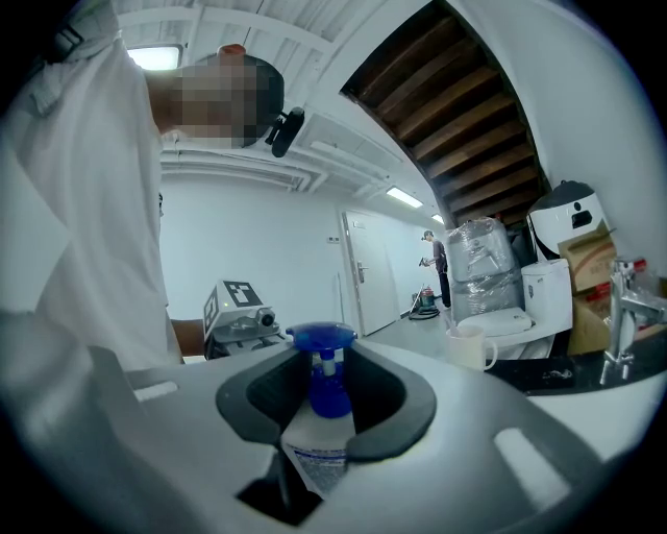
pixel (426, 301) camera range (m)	2.808
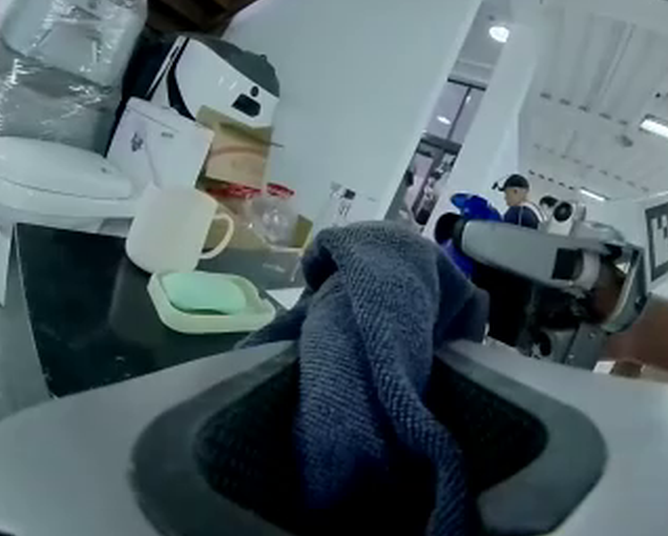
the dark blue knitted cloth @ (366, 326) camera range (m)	0.082
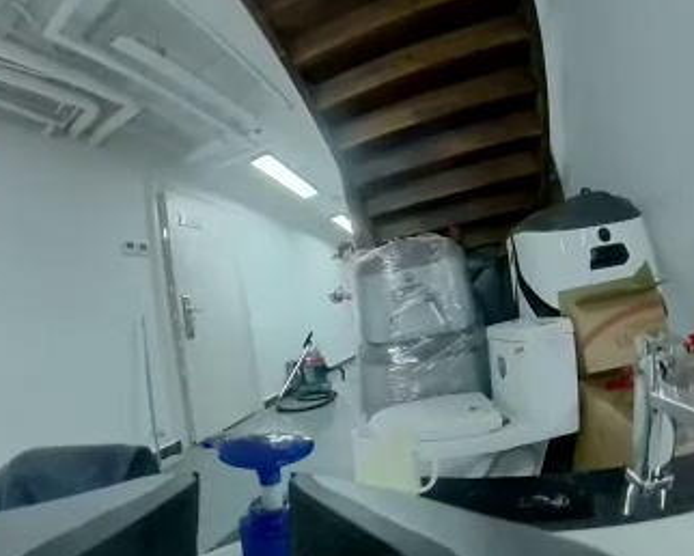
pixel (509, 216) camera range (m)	2.381
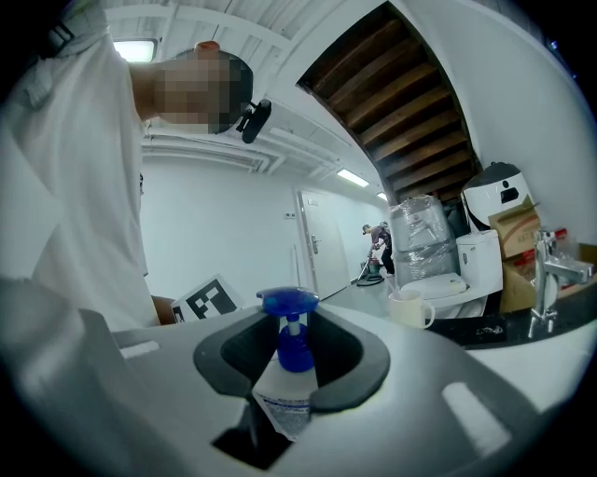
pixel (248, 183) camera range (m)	2.028
